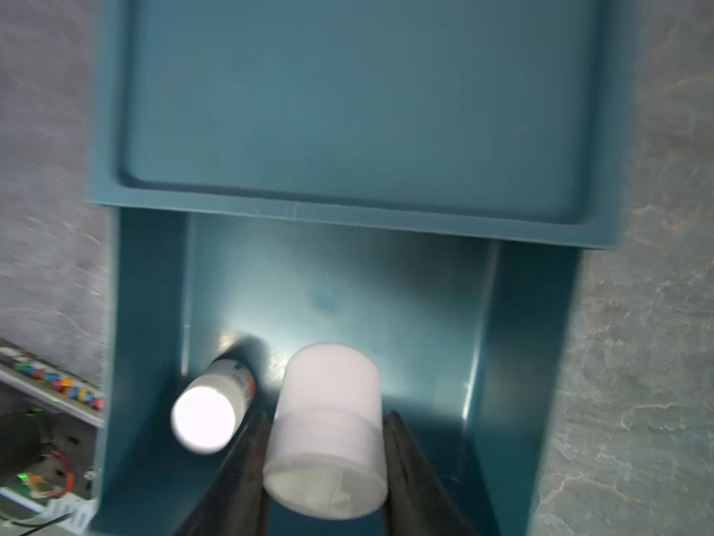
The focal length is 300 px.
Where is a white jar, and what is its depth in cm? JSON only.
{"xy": [210, 408], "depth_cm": 15.5}
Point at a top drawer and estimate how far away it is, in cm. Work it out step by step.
Position in the image: (439, 116)
Endpoints: (98, 90), (625, 124)
Size in the image = sqrt((625 - 98)^2 + (124 - 90)^2) = 528 px
Real size: about 17.7 cm
Depth = focal length * real size / size in the image = 300 * 17.7 / 528 = 10.1 cm
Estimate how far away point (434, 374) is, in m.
0.177
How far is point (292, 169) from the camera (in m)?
0.104
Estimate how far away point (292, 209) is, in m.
0.102
